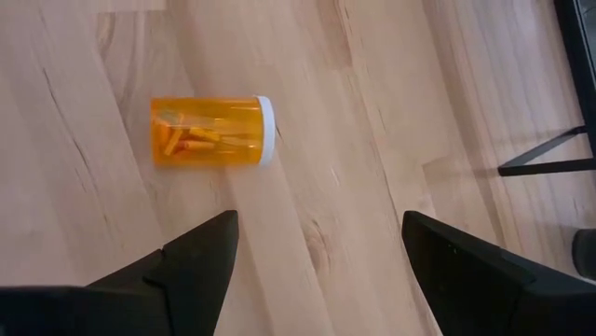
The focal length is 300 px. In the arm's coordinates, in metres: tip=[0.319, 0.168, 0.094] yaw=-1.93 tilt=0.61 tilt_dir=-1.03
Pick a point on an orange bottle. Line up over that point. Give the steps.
Orange bottle: at (213, 133)
Spot straight below the gripper: (248, 212)
Error right in the picture ≈ -0.028 m
Error up in the picture ≈ 0.047 m
Picture right, in the arm's axes = (cos(yaw), sin(yaw)) = (cos(-1.93), sin(-1.93)) = (-0.352, -0.936)
Picture up, in the arm's axes = (-sin(yaw), cos(yaw)) = (0.936, -0.352)
Move = error right × picture right + error up × picture up = -0.028 × (-0.352, -0.936) + 0.047 × (0.936, -0.352) = (0.054, 0.010) m
Goal = tip + move = (0.319, 0.168) + (0.054, 0.010) = (0.373, 0.178) m
Length of the move = √(0.054² + 0.010²) = 0.055 m
Lined up before the move (within 0.02 m)? 0.055 ≥ 0.02, so no
